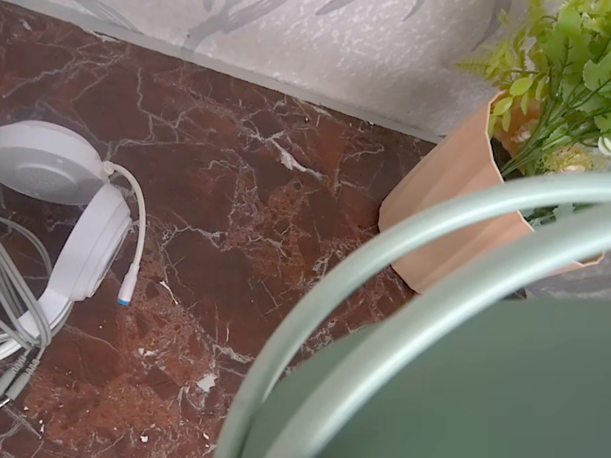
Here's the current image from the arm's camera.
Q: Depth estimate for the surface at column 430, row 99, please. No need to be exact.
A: 779 millimeters
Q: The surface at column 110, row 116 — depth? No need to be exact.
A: 480 millimeters
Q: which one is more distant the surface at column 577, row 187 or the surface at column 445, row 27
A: The surface at column 445, row 27
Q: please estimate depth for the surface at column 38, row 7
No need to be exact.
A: 484 millimeters
